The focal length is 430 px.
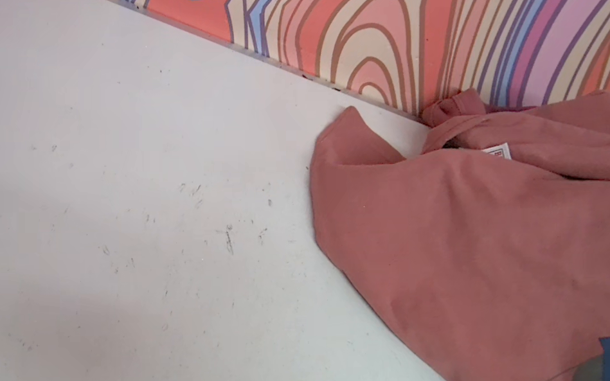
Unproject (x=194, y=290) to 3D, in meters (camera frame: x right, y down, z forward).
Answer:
(-0.070, 0.060, 0.265)

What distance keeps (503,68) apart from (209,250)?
0.36 metres

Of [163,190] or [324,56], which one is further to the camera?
[324,56]

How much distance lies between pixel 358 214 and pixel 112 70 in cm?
22.7

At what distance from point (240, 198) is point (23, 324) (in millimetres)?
175

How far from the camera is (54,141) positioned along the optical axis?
0.28 m

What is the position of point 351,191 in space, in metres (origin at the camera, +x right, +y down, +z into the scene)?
(0.030, 0.002, 0.340)

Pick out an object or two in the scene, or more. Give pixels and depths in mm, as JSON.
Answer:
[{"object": "pink T-shirt", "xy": [502, 263], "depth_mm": 320}]

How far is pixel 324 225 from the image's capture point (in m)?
0.34

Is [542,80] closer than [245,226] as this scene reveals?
No

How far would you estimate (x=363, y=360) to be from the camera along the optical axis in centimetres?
29.6

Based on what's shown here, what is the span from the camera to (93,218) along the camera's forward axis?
259mm

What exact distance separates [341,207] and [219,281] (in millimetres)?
108

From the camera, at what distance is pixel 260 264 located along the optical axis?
30.2 cm

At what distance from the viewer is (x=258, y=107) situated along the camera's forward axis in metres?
0.40

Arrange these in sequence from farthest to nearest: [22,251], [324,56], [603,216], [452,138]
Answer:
[324,56], [452,138], [603,216], [22,251]

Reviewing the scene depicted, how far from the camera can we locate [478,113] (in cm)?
46.2

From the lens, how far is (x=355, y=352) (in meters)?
0.30
